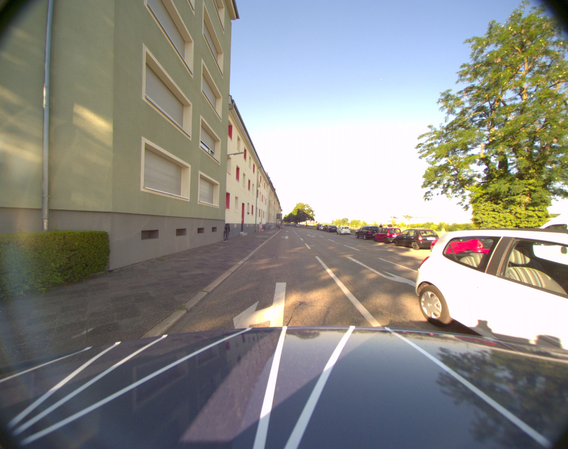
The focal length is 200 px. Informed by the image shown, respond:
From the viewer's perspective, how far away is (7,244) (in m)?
3.57

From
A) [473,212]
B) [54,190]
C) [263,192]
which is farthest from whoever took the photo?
[263,192]

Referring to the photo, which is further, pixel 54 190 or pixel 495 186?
pixel 495 186

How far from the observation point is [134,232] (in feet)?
20.4

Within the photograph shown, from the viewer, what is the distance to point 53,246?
3.88 meters

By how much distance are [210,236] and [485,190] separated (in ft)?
65.5

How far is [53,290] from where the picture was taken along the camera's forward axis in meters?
3.93

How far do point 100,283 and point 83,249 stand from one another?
988 mm

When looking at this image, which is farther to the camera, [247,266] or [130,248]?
[247,266]

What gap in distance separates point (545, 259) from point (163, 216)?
9100 millimetres

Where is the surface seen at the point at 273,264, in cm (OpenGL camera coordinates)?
(-47, -154, -806)

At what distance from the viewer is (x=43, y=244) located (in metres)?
3.77

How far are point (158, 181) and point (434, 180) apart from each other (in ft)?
64.3

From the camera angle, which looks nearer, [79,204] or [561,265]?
[561,265]

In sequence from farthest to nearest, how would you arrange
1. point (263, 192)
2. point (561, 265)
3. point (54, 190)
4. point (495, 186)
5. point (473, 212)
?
1. point (263, 192)
2. point (473, 212)
3. point (495, 186)
4. point (54, 190)
5. point (561, 265)

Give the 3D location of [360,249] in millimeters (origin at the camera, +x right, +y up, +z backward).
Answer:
(5208, -1549, -13731)

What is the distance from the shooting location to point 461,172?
1410 cm

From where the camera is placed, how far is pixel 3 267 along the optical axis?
10.5ft

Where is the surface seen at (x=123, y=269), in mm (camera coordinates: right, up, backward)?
(-4766, -1255, -5888)

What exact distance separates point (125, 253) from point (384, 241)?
19.1 m

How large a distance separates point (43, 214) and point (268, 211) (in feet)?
133

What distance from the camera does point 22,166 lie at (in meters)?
4.41

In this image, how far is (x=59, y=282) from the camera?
405 centimetres
